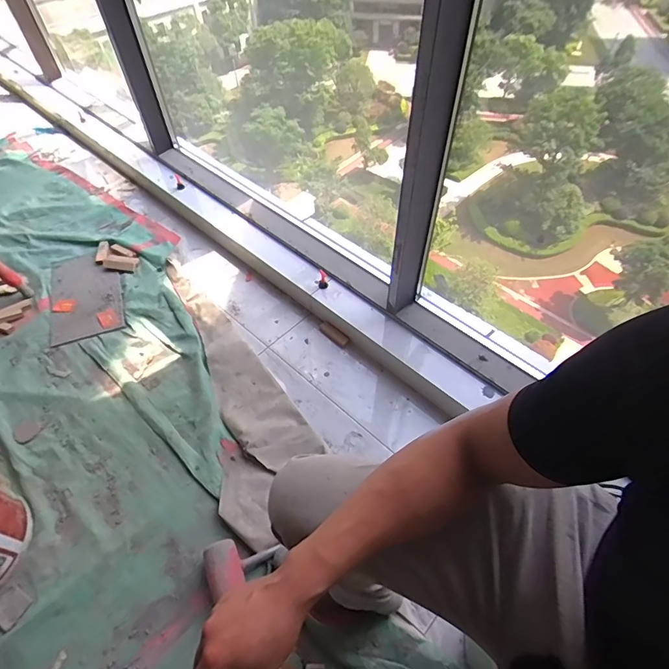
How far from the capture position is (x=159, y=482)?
1085 millimetres

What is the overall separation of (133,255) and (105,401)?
23.75 inches

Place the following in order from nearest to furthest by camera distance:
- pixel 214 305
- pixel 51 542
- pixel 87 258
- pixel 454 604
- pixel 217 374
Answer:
pixel 454 604
pixel 51 542
pixel 217 374
pixel 214 305
pixel 87 258

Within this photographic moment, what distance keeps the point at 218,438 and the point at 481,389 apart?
2.384 feet

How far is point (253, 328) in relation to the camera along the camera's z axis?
54.80 inches

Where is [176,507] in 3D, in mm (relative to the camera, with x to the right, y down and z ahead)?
(-388, 427, 1050)

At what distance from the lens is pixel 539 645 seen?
0.472 meters

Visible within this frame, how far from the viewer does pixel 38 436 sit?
1.168 meters

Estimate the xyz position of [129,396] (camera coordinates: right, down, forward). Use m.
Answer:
(-0.591, 0.179, 1.232)

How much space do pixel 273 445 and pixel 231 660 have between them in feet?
2.401

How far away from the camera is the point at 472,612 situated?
20.29 inches

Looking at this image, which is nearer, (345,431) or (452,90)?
(452,90)

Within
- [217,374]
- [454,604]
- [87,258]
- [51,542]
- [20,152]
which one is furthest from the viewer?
[20,152]

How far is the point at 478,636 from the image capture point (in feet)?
1.736

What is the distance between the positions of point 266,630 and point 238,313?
3.597 ft

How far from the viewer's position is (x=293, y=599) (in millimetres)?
437

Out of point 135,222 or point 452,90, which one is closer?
point 452,90

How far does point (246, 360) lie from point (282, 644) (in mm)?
928

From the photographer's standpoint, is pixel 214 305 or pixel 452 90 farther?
pixel 214 305

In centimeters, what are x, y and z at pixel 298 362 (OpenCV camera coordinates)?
(-11.1, 8.7, 132.0)

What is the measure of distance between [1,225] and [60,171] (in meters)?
0.409

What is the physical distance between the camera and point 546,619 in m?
0.475

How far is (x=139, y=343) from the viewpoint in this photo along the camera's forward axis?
1.348 metres
